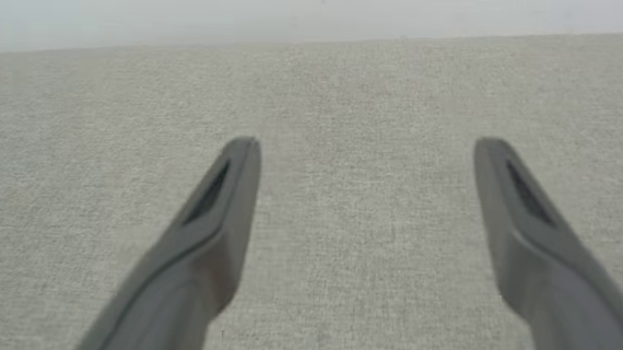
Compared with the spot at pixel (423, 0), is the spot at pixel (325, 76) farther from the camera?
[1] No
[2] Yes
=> [1]
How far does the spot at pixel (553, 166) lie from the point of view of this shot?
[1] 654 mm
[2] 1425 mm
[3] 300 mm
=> [3]
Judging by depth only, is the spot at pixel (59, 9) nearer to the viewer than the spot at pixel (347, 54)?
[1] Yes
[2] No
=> [2]
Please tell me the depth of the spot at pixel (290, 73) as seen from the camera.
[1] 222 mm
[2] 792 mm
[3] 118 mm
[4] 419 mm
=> [4]
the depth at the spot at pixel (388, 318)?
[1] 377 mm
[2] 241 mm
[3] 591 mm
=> [2]
